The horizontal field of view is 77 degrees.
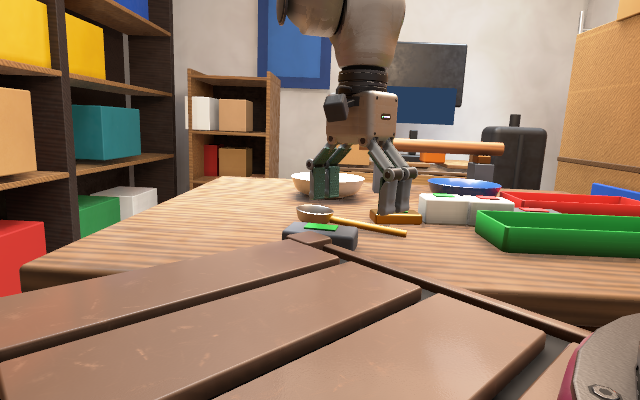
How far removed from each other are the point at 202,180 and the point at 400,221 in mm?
2789

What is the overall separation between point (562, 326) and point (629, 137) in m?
2.43

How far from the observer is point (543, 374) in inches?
6.43

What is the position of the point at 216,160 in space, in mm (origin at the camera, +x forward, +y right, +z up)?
(3528, -909, 347)

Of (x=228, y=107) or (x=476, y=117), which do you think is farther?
(x=476, y=117)

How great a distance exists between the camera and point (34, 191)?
2208mm

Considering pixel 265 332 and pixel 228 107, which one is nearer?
pixel 265 332

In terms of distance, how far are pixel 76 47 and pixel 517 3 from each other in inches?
143.91

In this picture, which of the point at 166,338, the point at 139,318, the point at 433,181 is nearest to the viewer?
the point at 166,338

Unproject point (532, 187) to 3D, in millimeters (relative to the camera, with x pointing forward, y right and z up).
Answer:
(1617, 856, 50)

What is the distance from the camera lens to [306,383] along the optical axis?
15.1cm

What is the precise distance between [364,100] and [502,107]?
153.77 inches

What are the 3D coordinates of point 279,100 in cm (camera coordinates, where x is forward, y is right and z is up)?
(366.7, -37.0, 90.8)

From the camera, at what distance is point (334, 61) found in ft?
12.73

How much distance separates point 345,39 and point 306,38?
354.4cm

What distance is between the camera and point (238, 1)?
381.1 cm

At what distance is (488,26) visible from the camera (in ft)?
12.38

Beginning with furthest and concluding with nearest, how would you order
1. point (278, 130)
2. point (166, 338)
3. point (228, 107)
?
point (278, 130) → point (228, 107) → point (166, 338)

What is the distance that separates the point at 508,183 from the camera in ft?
5.31

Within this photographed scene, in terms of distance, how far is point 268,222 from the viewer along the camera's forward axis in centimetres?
71.3

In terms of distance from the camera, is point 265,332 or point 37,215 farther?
point 37,215

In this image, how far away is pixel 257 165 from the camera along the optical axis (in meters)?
3.81

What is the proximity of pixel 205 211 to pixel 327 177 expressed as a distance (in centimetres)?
30.8
